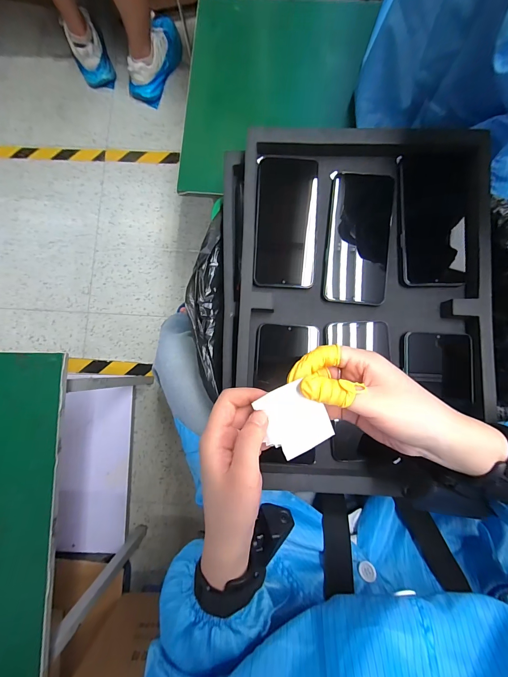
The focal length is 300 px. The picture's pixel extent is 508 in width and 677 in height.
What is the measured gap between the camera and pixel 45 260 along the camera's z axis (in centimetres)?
105.7

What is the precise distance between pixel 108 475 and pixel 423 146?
106.0 cm

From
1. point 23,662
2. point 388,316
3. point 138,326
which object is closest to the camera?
point 388,316

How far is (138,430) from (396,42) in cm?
108.8

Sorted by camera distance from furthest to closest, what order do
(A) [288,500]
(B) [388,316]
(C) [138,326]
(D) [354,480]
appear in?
(C) [138,326], (A) [288,500], (B) [388,316], (D) [354,480]

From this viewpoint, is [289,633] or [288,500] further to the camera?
[288,500]

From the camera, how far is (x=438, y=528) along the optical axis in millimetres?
375

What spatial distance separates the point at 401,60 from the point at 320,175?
0.815ft

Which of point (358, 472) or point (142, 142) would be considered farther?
point (142, 142)

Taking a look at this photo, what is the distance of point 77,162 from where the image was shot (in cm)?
110.9

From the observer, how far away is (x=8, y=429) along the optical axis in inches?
20.49

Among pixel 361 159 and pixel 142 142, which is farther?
pixel 142 142

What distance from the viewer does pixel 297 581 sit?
358mm

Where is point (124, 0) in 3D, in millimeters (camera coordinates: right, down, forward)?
(-358, -936, 844)

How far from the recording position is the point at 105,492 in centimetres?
90.2

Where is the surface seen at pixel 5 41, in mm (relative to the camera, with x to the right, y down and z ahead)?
(-961, -1146, 1177)

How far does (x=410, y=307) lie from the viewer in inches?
14.77

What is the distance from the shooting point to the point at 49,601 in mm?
490

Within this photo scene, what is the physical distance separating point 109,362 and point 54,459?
545mm

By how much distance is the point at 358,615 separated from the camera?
251 mm

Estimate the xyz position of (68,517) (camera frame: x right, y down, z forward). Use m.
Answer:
(-0.530, 0.512, 0.872)

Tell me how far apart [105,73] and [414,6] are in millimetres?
1159

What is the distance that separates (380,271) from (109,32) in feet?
5.04
